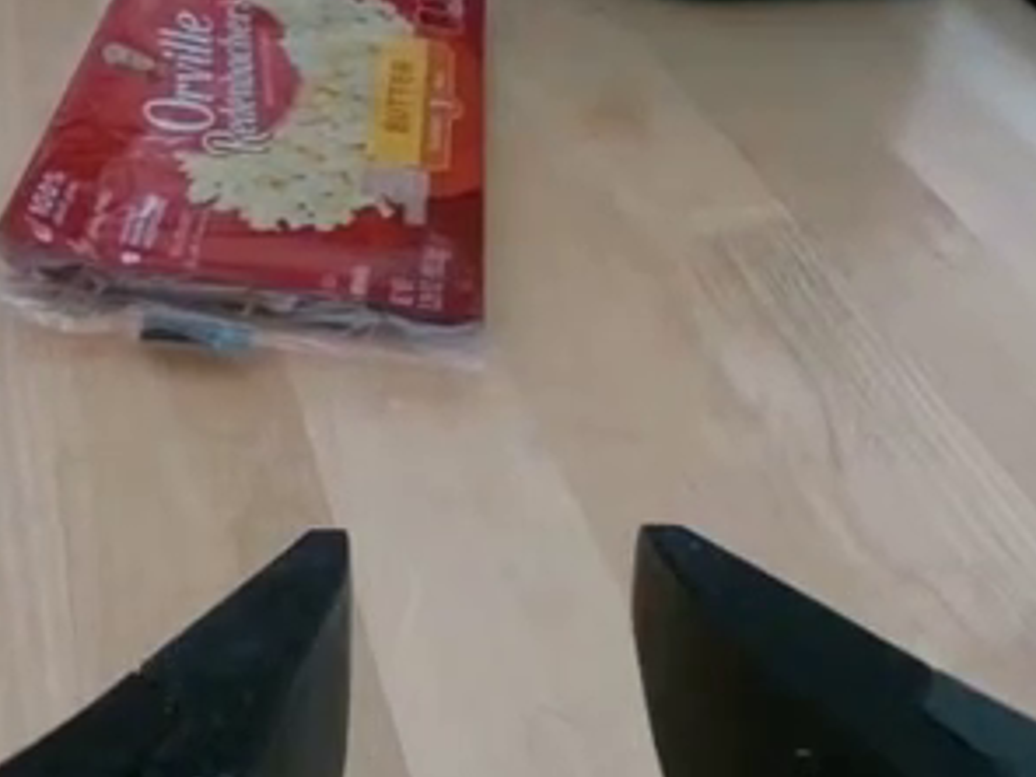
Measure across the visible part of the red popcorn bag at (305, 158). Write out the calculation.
Actual size ≈ 10.3 cm
Edges: (54, 116), (482, 189)
Size in the image = √((482 - 54)² + (189 - 116)²) = 434 px
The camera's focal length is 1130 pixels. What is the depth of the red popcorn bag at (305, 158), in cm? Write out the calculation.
Distance from the camera = focal length · actual size / size in the image = 1130 · 10.3 / 434 = 26.8 cm
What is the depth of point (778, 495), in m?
0.223
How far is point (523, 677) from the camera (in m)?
0.188
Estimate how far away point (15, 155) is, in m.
0.276
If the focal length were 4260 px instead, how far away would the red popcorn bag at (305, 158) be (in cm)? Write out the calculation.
Distance from the camera = focal length · actual size / size in the image = 4260 · 10.3 / 434 = 101.1 cm
